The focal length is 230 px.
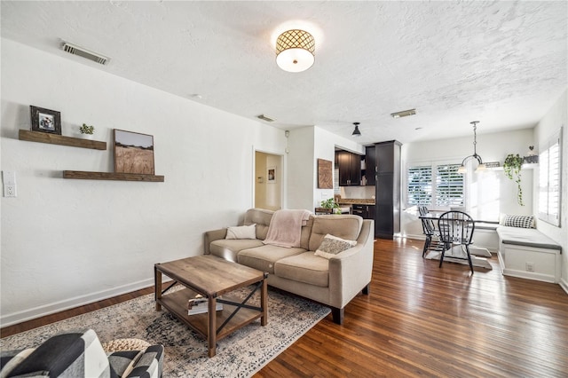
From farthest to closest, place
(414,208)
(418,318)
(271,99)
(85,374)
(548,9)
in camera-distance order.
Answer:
(414,208)
(271,99)
(418,318)
(548,9)
(85,374)

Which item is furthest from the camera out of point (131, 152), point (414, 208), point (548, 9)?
point (414, 208)

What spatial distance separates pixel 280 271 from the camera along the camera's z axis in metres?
2.65

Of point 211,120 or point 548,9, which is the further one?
point 211,120

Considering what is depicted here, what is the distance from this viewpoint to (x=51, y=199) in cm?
246

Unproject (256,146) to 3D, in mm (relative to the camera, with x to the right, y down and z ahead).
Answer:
(-561, -846, 4715)

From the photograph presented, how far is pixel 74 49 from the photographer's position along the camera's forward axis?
232 cm

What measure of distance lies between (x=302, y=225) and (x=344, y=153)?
4.56 meters

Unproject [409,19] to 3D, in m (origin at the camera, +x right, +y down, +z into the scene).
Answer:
(1.00, -1.35, 1.87)

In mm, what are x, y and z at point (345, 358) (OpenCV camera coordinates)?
(476, 1303, 1811)

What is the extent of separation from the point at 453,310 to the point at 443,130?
420 cm

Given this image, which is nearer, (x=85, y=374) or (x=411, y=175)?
(x=85, y=374)

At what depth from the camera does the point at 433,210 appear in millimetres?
5969

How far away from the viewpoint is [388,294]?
2965mm

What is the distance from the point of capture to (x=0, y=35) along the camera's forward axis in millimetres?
2152

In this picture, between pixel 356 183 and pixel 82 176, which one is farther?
pixel 356 183

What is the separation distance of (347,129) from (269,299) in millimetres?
3932

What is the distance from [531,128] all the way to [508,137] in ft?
1.30

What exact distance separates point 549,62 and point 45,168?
5.39m

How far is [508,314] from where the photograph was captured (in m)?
2.46

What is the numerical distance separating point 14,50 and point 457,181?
8014mm

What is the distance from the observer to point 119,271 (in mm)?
2926

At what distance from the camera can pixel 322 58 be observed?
2.42 meters
